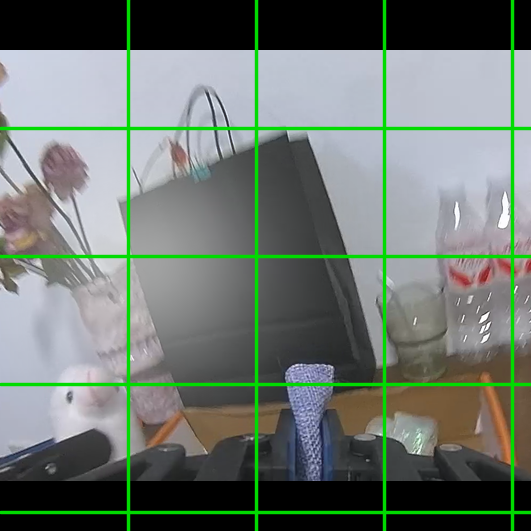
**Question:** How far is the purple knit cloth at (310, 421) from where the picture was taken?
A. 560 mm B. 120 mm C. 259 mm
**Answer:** B

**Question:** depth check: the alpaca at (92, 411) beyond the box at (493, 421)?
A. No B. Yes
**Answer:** A

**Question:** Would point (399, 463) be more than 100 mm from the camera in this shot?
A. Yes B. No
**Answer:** B

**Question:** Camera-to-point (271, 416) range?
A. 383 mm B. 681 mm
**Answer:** A

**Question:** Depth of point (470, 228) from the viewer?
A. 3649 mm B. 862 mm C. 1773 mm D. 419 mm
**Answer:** D

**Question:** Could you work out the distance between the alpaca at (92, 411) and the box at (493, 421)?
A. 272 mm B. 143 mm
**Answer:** A

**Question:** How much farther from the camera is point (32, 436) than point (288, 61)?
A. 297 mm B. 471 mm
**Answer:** B

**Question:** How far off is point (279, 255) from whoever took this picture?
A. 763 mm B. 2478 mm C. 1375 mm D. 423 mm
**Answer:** D

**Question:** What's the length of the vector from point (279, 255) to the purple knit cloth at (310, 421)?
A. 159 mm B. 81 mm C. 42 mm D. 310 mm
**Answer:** D

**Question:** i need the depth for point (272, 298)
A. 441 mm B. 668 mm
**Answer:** A

